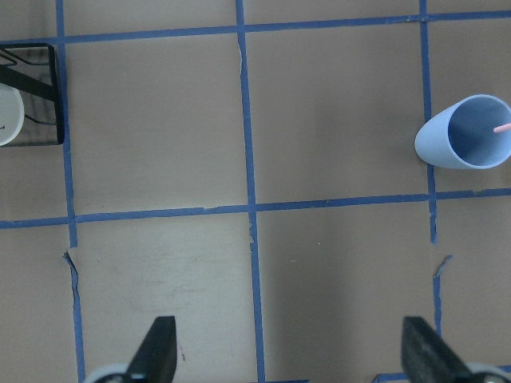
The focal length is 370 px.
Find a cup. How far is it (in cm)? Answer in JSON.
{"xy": [458, 139], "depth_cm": 47.9}
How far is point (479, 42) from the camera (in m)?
0.49
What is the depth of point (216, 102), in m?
0.49
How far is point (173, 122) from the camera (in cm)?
49.0
